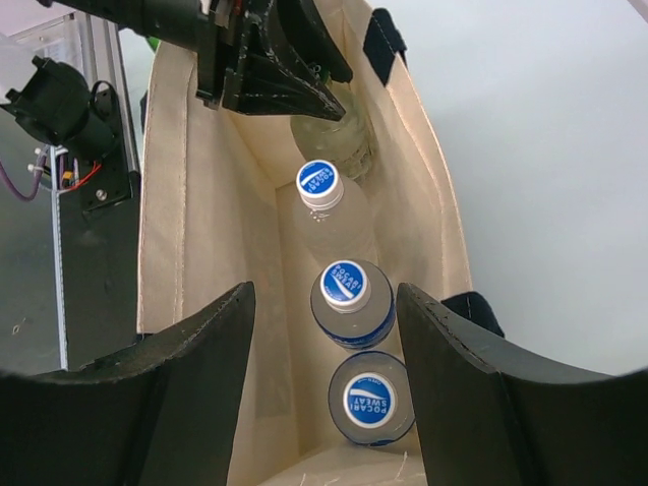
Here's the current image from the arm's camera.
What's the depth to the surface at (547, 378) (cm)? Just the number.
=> 6.2
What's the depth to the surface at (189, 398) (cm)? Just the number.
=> 8.1
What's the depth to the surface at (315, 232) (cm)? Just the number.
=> 31.1
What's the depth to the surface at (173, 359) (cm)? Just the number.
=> 7.9
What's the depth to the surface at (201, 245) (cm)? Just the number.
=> 27.4
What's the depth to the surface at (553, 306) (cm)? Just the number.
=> 41.2
